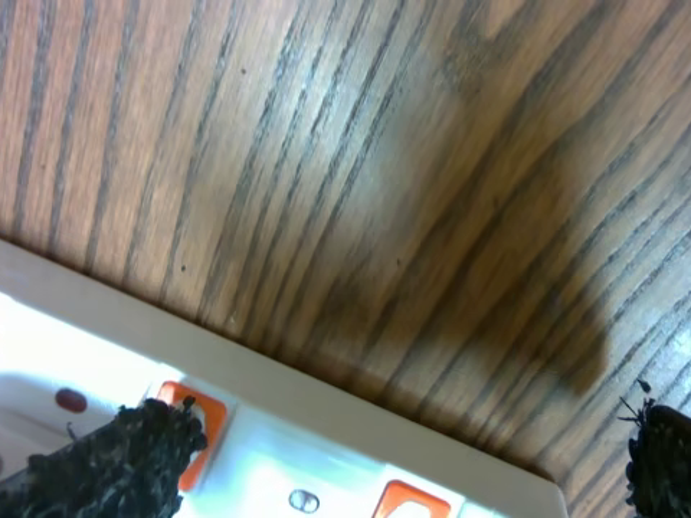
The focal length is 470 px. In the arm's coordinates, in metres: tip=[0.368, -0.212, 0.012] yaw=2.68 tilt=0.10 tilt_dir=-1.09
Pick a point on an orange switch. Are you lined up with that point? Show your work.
Orange switch: pixel (213, 419)
Going straight down, the gripper lands at: (423, 366)
Gap right in the image ≈ -0.045 m
Gap up in the image ≈ -0.002 m
Image right, in the arm's axes = (cos(yaw), sin(yaw)) = (cos(2.68), sin(2.68)) = (-0.895, 0.445)
Image up, in the arm's axes = (-sin(yaw), cos(yaw)) = (-0.445, -0.895)
Move = gap right × image right + gap up × image up = -0.045 × (-0.895, 0.445) + (-0.002) × (-0.445, -0.895) = (0.041, -0.018) m
Target = tip + move = (0.368, -0.212) + (0.041, -0.018) = (0.409, -0.230) m
Length of the move = √(0.041² + (-0.018)²) = 0.045 m
Lined up (within 0.02 m)? 0.045 ≥ 0.02, so no
